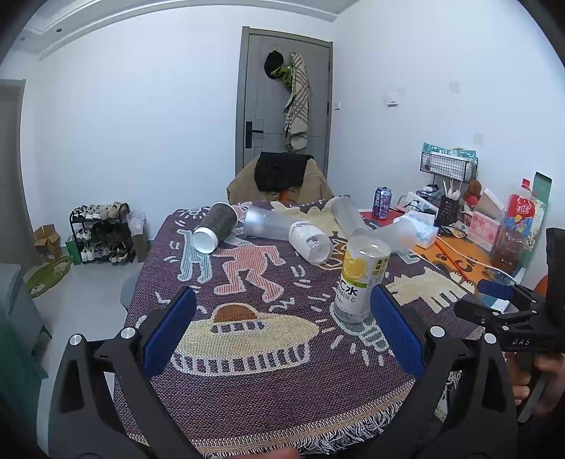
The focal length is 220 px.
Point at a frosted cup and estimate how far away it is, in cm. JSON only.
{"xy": [263, 222], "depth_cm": 53.9}
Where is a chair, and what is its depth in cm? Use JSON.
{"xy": [319, 183], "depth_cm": 111.2}
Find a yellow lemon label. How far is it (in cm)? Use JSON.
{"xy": [360, 281], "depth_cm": 26.9}
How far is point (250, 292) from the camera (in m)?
0.37
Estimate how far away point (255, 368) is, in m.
0.23
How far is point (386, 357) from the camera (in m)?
0.24
